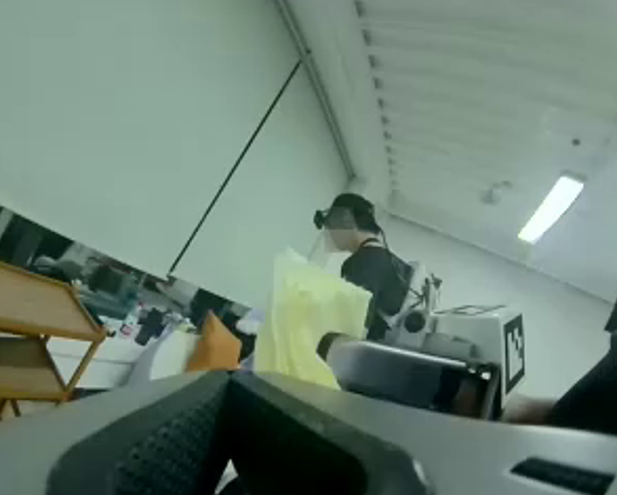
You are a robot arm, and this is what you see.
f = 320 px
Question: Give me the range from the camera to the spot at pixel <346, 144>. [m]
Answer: 3.17 meters

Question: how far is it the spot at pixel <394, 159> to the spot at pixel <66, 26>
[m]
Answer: 3.18 meters

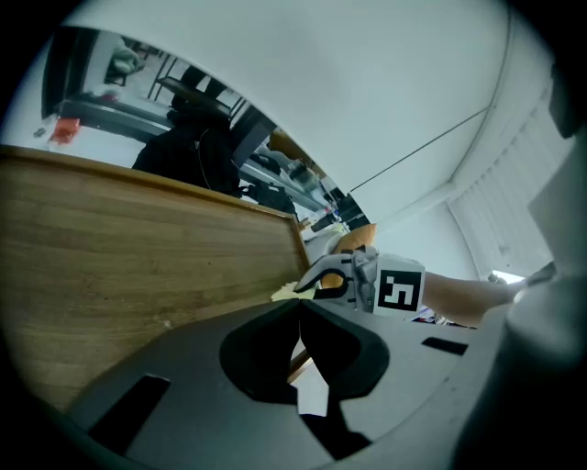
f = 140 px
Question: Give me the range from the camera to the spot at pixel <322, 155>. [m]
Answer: 0.65 meters

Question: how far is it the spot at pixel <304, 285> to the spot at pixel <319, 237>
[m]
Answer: 0.90 meters

